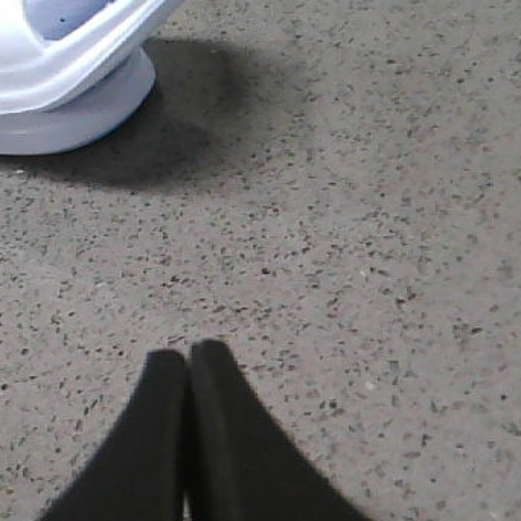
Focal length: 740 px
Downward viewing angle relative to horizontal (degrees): 49
